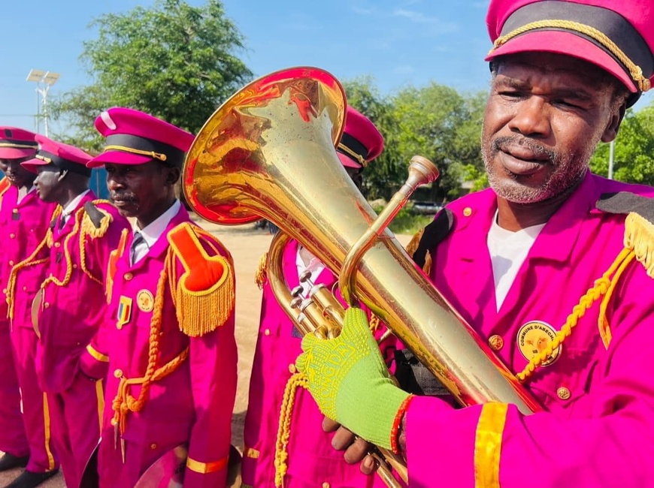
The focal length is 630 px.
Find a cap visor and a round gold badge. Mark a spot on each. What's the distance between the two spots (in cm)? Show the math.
Cap visor: at (565, 49), depth ~ 74.2 cm
Round gold badge: at (537, 341), depth ~ 79.7 cm
Gap in the image plane ~ 35.3 cm
Depth gap = 79.7 - 74.2 = 5.5 cm
Total distance = sqrt(gap in the image plane**2 + depth gap**2) = sqrt(35.3**2 + 5.5**2) = 35.7 cm
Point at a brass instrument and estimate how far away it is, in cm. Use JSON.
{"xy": [335, 221], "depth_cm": 82.9}
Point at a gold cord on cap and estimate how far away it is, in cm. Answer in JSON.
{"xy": [137, 152], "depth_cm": 148.7}
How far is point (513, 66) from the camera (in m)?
0.801
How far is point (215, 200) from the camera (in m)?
1.009
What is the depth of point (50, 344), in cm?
175.4
